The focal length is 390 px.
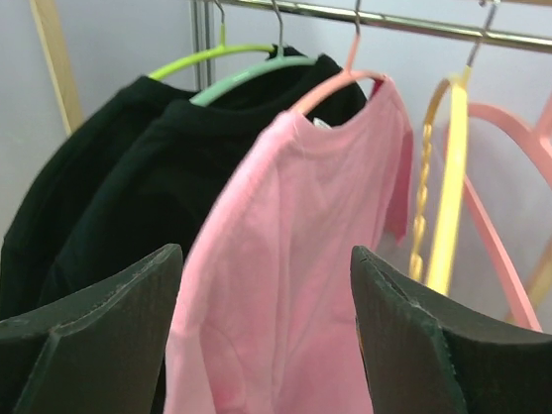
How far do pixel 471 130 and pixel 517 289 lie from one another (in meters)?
0.264

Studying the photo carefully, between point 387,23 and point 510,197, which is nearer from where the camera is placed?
point 387,23

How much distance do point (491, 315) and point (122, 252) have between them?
1.753 feet

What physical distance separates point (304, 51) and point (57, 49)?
13.88 inches

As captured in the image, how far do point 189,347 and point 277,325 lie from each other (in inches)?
4.29

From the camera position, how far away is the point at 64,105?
520 mm

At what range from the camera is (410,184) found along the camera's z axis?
0.578 meters

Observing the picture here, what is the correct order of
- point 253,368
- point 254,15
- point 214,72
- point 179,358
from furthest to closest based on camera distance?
point 214,72, point 254,15, point 253,368, point 179,358

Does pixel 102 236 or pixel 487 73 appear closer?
pixel 102 236

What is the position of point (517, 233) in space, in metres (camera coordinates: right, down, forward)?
(0.314, 0.034, 0.492)

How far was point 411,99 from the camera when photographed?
0.526 metres

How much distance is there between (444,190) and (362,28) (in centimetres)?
39.5

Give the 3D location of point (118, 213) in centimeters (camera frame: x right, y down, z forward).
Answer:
(-10.6, 0.4, 26.1)

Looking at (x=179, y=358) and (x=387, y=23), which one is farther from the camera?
(x=387, y=23)

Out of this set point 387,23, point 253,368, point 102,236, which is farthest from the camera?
point 253,368

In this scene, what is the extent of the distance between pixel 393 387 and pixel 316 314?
1.327 feet

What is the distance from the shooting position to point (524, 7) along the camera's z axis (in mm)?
397

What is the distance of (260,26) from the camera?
66.0 cm

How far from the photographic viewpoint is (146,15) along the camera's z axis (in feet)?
2.173

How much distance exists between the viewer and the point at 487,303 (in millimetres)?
562

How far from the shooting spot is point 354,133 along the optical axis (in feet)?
1.135

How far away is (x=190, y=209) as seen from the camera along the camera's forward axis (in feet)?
1.004

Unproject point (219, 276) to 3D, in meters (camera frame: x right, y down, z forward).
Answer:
(-0.034, 0.042, 0.233)
